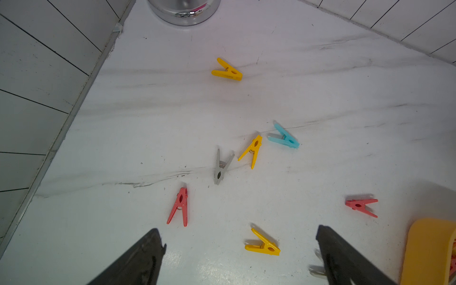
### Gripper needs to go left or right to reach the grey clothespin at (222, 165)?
left

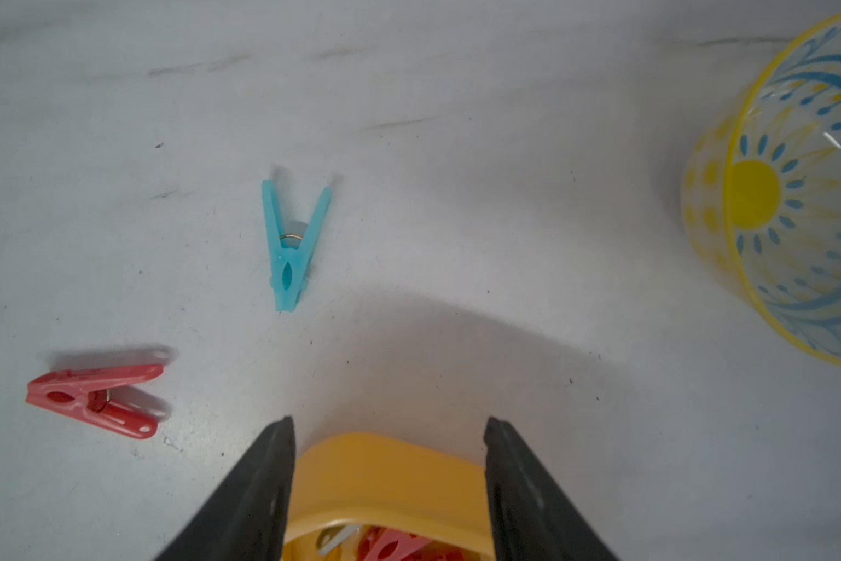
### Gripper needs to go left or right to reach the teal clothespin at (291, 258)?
left

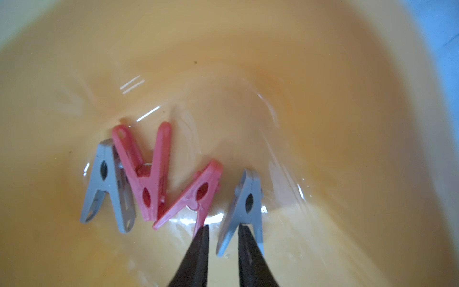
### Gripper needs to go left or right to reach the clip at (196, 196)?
left

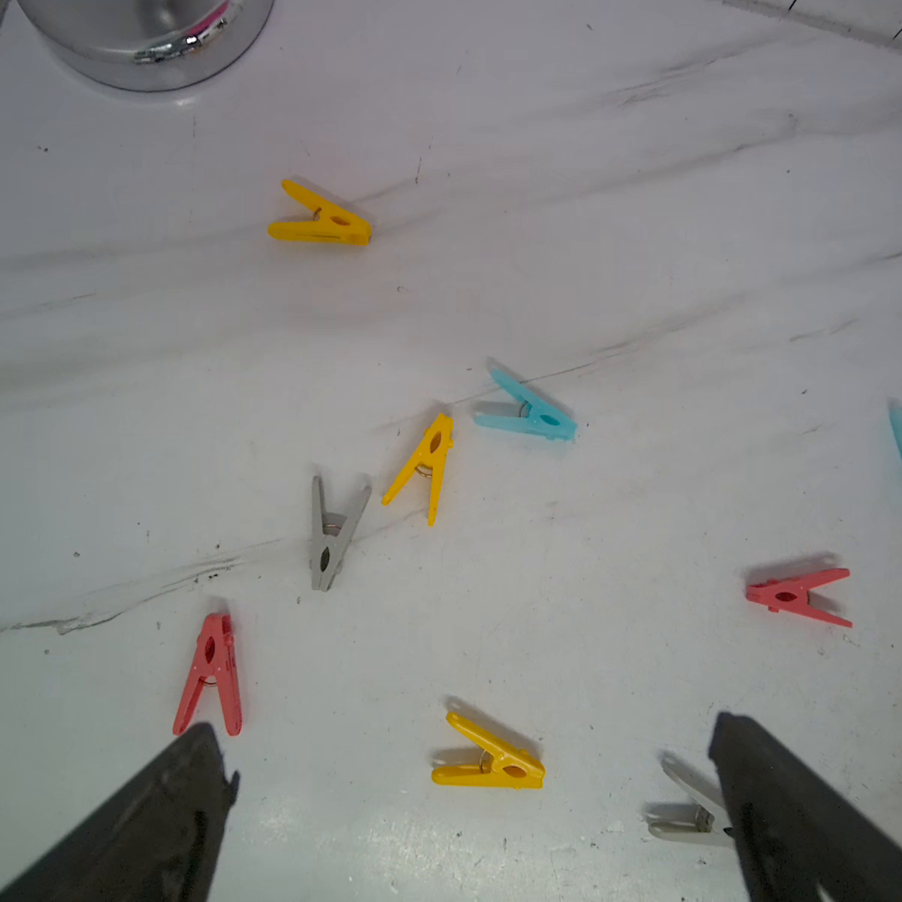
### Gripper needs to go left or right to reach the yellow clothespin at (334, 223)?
left

